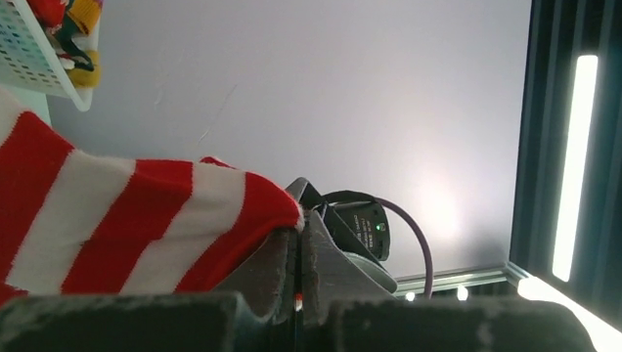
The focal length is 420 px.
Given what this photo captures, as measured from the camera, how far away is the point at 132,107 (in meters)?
0.75

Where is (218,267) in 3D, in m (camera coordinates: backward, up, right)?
(-0.129, -0.028, -0.028)

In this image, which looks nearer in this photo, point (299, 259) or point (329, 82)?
point (299, 259)

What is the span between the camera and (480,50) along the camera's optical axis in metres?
0.88

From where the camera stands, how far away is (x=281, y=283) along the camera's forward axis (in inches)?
3.29

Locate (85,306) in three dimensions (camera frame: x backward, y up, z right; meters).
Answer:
(-0.034, -0.011, -0.018)

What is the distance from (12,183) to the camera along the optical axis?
13.4cm

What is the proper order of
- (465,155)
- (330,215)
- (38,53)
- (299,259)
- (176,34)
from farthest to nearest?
(465,155), (176,34), (38,53), (330,215), (299,259)

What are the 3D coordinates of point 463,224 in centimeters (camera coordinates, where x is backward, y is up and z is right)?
(-97.6, -11.1, 35.1)

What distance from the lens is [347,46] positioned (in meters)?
0.81

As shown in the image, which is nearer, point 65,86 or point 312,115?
point 65,86

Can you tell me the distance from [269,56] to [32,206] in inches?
27.28

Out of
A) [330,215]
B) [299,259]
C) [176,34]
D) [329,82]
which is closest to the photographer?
[299,259]

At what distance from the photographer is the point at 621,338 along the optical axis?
2.386 ft

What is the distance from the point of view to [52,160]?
0.443 ft

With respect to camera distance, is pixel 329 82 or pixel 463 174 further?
pixel 463 174

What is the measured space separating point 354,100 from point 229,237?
74.0cm

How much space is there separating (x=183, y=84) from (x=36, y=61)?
0.33 m

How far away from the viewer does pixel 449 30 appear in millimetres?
854

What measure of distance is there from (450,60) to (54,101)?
0.76m

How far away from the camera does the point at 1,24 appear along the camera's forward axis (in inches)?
15.87

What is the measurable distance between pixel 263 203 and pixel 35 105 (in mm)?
642

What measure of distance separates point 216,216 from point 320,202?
14.5 cm
